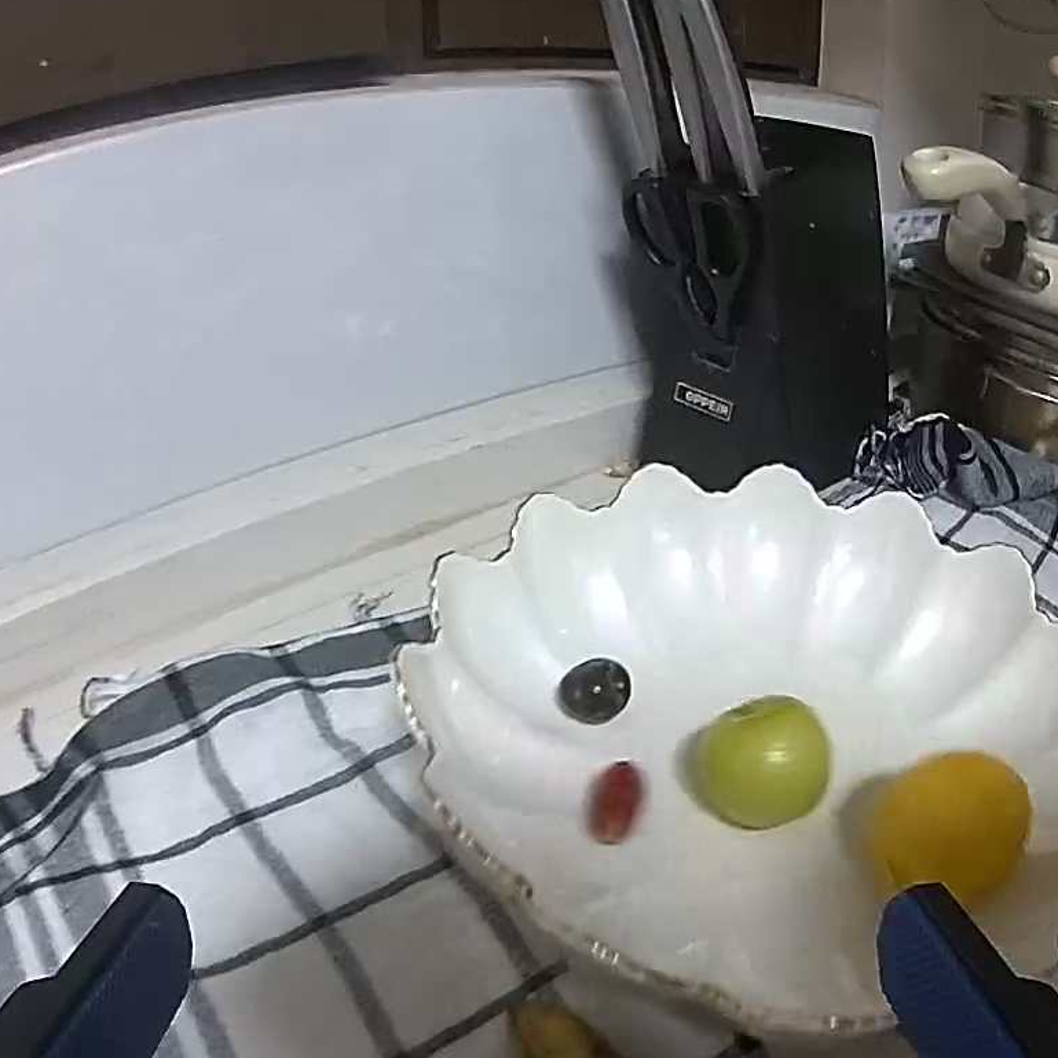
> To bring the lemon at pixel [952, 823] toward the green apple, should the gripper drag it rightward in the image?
no
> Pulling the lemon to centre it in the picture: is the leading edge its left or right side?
left
